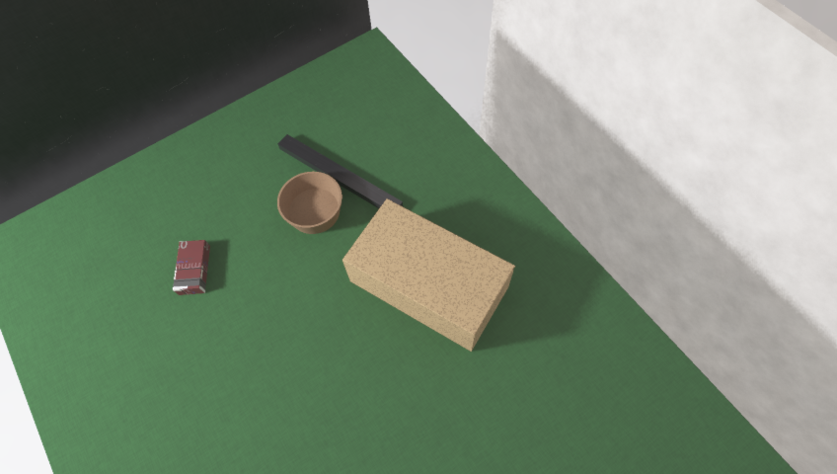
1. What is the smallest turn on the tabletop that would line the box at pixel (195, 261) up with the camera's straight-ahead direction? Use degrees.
0°.
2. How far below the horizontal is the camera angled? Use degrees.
63°.
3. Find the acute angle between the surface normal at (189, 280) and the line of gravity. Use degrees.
0°.
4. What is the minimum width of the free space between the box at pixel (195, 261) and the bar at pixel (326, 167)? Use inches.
7.5 inches.
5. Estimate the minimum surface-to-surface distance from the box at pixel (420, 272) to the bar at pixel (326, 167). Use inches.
0.5 inches.
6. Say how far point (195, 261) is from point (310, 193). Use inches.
7.6 inches.
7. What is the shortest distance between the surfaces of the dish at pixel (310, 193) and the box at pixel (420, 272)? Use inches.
2.6 inches.
